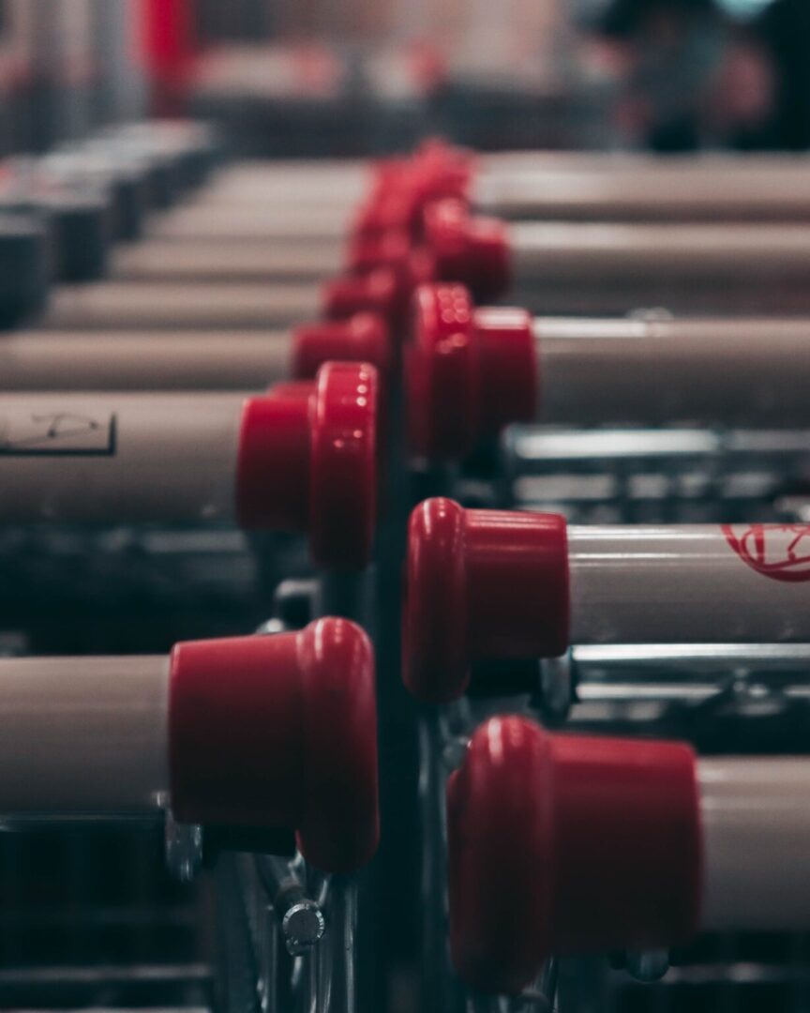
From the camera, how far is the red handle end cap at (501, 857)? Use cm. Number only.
49.4
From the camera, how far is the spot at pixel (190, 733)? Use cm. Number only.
53.8
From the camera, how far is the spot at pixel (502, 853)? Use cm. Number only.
49.4
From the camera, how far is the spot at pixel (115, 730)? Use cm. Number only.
54.9
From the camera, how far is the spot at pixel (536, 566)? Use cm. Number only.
60.5
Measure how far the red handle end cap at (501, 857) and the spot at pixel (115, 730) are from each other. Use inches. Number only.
4.2
